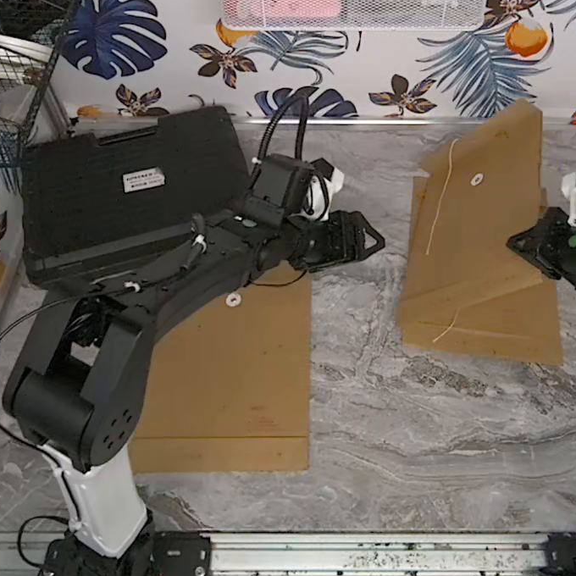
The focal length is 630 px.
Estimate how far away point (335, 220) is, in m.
0.82
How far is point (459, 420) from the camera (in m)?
0.88
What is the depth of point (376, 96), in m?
1.25
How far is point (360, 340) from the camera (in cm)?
95.4
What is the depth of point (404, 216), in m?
1.11
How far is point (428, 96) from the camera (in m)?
1.25
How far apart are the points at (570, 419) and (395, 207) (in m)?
0.44
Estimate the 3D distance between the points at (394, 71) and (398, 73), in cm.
1.3
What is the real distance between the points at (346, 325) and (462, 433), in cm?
22.6
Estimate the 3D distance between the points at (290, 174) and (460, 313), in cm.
41.0
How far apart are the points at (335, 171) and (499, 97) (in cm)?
52.3
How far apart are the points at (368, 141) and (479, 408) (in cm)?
54.1
